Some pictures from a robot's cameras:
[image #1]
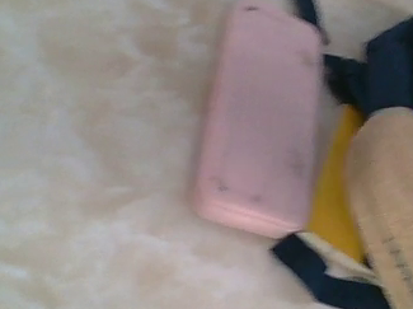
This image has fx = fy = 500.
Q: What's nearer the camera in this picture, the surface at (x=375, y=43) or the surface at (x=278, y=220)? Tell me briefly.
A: The surface at (x=278, y=220) is nearer the lens.
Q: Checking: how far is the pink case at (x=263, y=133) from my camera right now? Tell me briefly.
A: Looks like 15.3 inches.
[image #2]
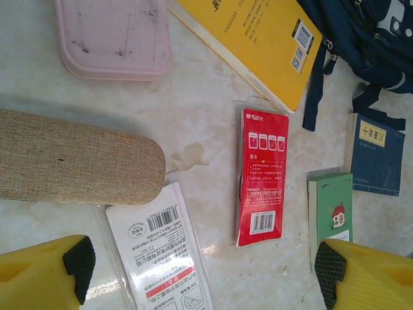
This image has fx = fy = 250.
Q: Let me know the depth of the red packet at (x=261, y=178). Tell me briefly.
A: Estimated at 12.1 inches.
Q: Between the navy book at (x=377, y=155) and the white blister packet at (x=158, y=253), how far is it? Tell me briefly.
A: It comes to 16.8 inches.
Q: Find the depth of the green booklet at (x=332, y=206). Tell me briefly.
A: Roughly 14.7 inches.
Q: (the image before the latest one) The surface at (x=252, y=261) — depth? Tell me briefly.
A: I'd estimate 14.7 inches.
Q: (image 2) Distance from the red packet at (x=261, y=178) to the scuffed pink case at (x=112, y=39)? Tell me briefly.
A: I get 8.5 inches.
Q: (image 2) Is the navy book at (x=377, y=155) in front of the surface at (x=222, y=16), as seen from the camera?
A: No.
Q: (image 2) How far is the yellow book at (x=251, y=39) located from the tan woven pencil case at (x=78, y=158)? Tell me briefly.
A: Around 9.1 inches.
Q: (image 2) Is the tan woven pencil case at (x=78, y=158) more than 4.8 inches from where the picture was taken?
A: Yes.
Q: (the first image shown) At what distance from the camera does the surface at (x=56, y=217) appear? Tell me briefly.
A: Depth: 13.2 inches.
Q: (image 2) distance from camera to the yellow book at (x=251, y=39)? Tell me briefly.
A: Around 11.6 inches.
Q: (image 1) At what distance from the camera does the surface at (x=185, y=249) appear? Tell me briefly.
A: It's about 14.1 inches away.
